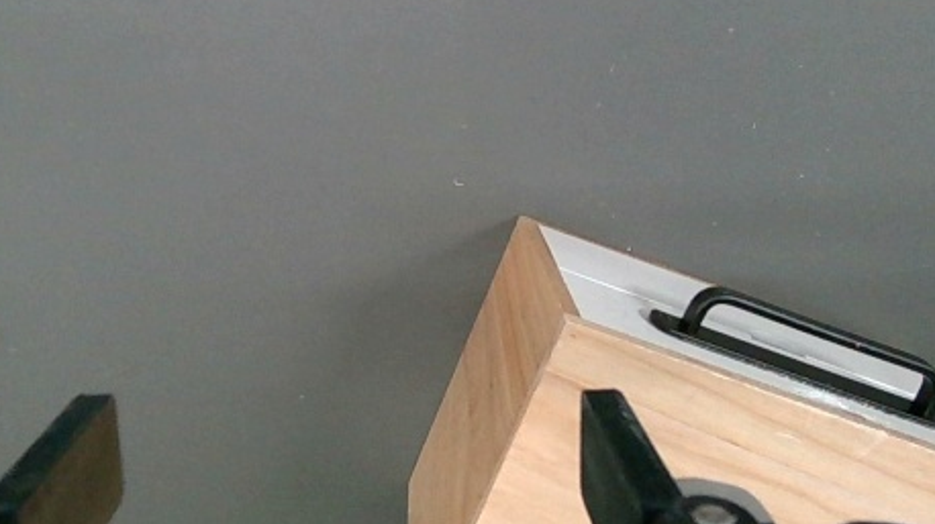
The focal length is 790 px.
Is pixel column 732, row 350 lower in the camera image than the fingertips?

no

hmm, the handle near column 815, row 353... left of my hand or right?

right

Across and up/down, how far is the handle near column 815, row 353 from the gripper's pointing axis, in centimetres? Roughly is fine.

right by 27 cm; down by 10 cm

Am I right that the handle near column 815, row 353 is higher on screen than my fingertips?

yes

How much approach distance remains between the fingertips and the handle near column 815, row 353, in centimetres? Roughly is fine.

around 33 cm

